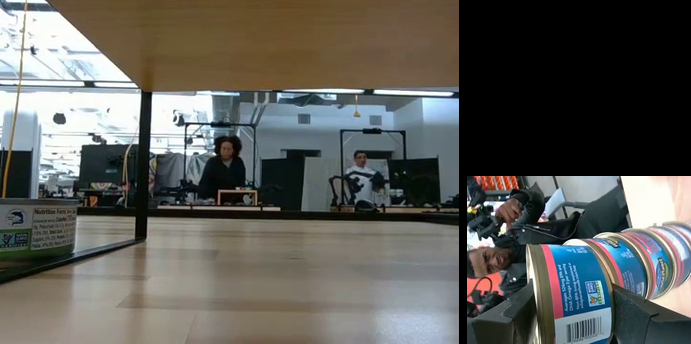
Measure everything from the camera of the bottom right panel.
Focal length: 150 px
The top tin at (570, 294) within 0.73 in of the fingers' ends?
No.

